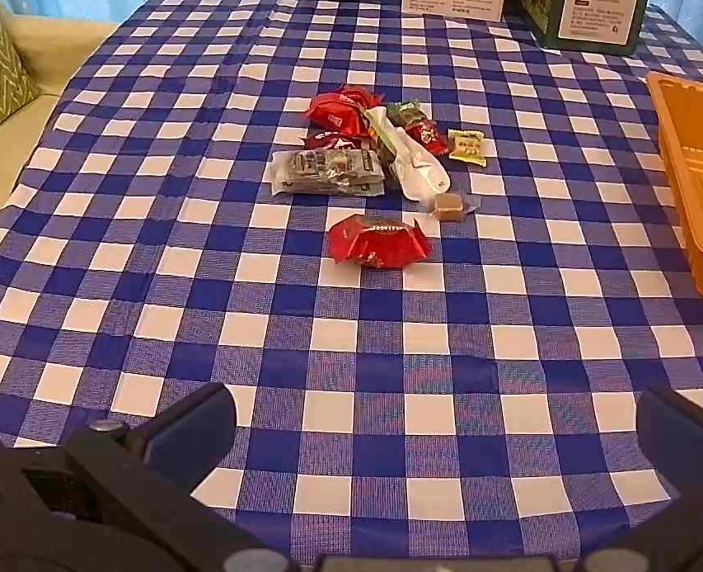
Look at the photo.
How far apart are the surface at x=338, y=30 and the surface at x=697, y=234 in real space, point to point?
Roughly 50.0 centimetres.
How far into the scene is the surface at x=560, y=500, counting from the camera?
Roughly 29.5 centimetres.
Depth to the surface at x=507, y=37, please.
Roughly 70.7 centimetres.
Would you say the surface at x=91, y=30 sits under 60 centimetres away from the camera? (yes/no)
No.
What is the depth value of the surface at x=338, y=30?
Roughly 69.6 centimetres.
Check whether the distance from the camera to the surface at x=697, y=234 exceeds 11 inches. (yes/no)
Yes.
